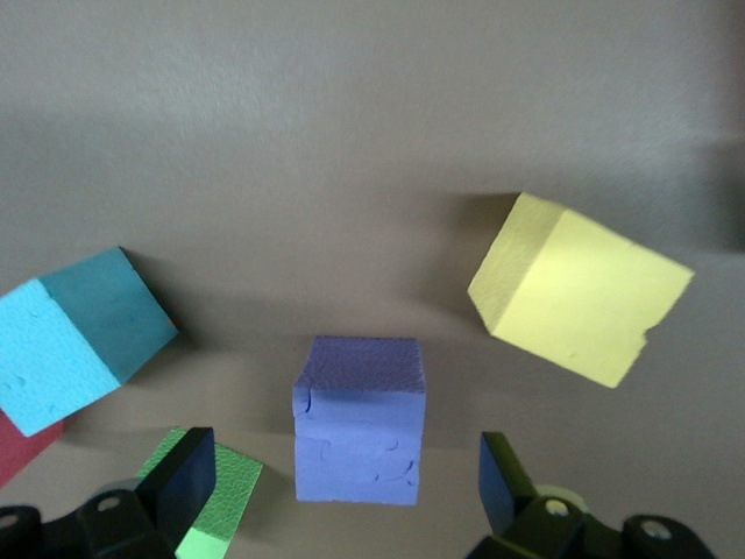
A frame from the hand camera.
What depth does the camera see the red block located at (19,448) at?
[1] 37.5 cm
[2] 24.5 cm
[2] 24.5 cm

Does the purple block located at (357,393) fit in 10 cm of space side to side?
[1] No
[2] Yes
[2] Yes

Judging by the image, how wide do you think the yellow block located at (562,288) is?
[1] 8.0 cm
[2] 11.7 cm
[3] 3.7 cm
[4] 5.4 cm
[1] 8.0 cm

Give the true size of the purple block located at (357,393) along its longest axis.
[1] 2.7 cm
[2] 3.9 cm
[3] 8.2 cm
[4] 5.6 cm
[3] 8.2 cm

what depth is the green block located at (207,540) at
[1] 23.0 cm
[2] 48.2 cm
[1] 23.0 cm

